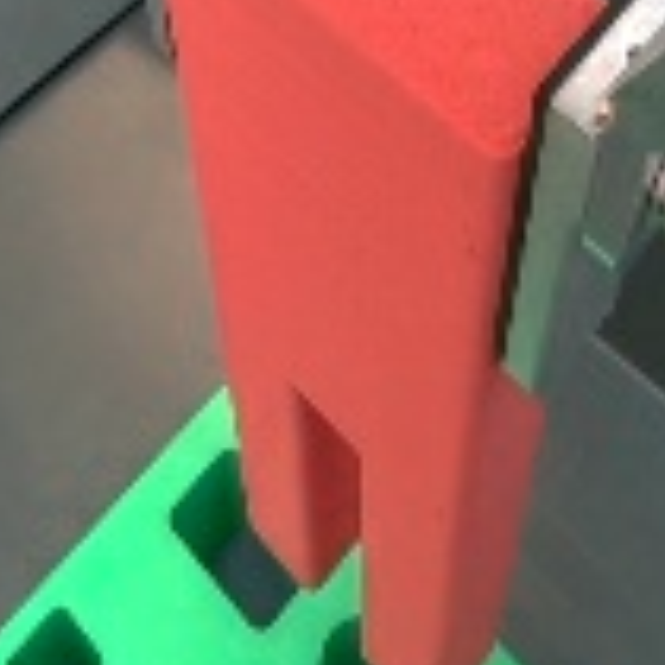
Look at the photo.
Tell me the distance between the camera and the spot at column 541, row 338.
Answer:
~12.3 centimeters
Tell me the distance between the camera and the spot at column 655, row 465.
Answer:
~42.9 centimeters
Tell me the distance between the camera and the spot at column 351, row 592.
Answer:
~35.0 centimeters
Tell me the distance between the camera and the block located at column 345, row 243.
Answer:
~13.9 centimeters
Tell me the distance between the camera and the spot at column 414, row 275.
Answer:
~12.9 centimeters
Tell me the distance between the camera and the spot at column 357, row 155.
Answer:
~12.5 centimeters
